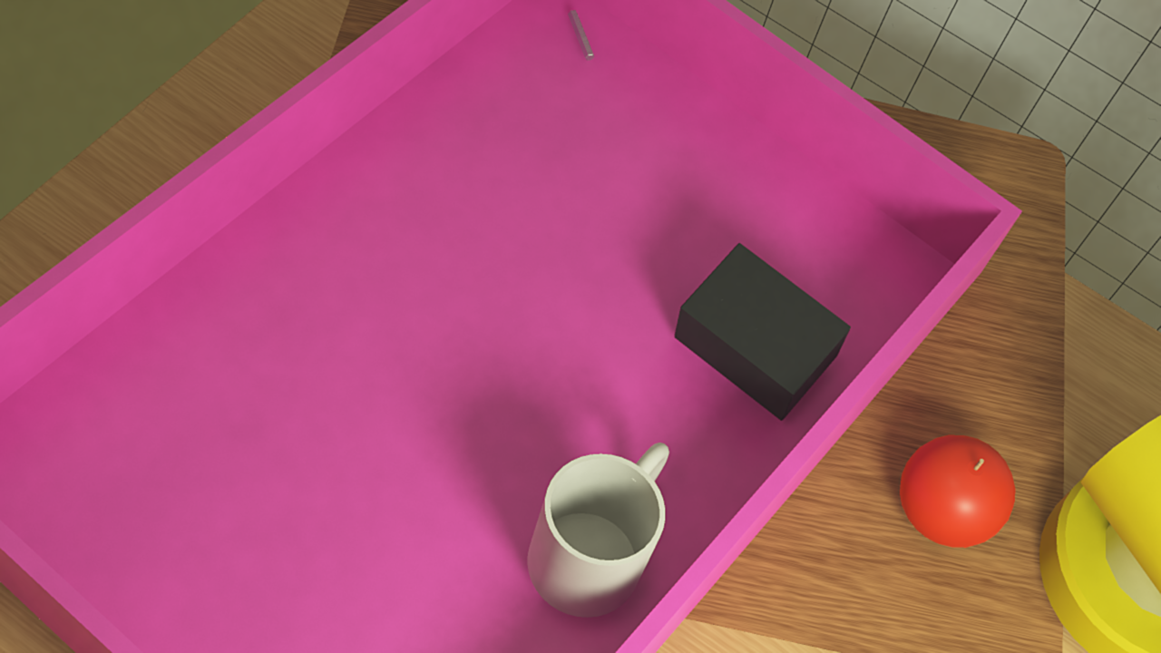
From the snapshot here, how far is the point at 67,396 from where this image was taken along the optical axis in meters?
0.969

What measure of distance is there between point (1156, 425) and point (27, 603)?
2.106ft

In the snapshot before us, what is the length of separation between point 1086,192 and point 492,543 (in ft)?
2.312

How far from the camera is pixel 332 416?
3.247 feet

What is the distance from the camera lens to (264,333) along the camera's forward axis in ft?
3.322

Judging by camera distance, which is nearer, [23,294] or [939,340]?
[23,294]

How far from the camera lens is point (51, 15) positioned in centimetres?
217.3

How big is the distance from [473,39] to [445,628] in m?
0.448

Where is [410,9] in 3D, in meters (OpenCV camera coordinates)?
(-0.114, -0.212, 1.074)

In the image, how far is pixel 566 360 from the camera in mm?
1036

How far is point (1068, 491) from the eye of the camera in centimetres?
104.7

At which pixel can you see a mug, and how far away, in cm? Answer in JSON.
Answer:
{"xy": [599, 527], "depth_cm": 97.4}

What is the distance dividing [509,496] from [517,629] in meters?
0.085

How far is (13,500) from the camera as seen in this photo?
0.931 meters

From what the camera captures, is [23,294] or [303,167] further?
[303,167]

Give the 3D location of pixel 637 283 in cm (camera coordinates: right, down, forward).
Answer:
(3.8, -2.9, 107.5)

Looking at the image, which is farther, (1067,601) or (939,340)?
(939,340)

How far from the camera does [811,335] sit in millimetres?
1008
